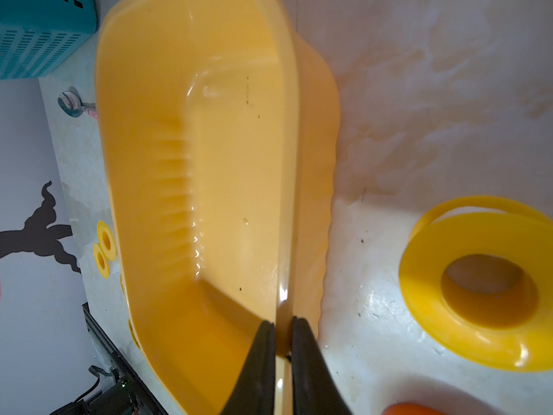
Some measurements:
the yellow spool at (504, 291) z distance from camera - 0.098 metres
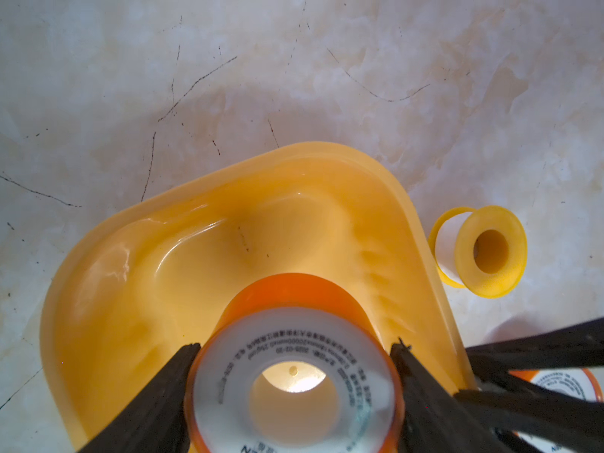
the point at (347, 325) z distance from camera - 0.072 metres
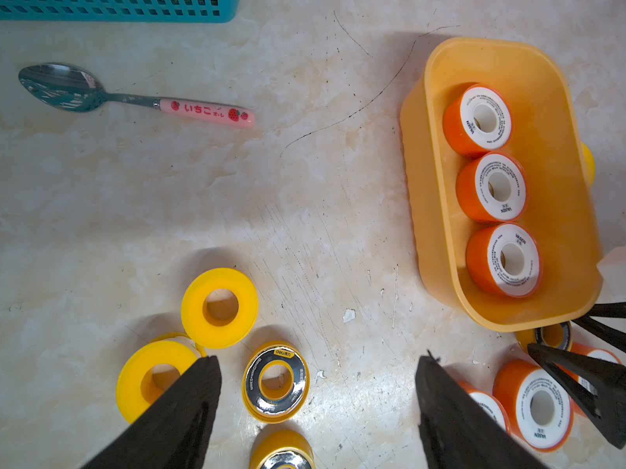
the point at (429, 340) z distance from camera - 0.266 metres
